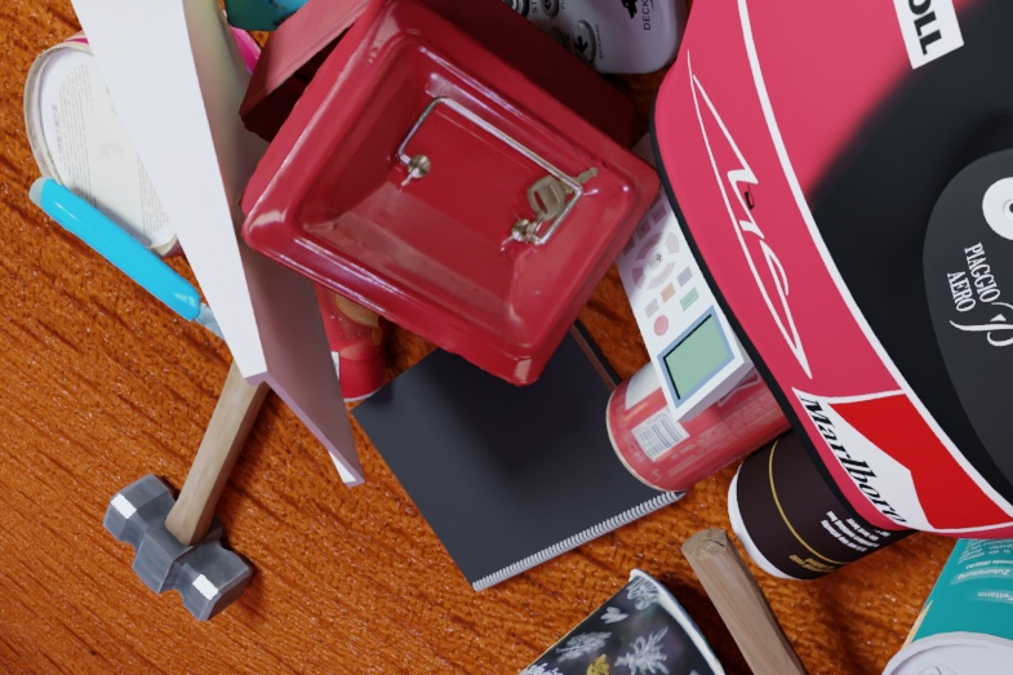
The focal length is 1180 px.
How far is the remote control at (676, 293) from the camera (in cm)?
56.7
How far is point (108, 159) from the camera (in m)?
0.696
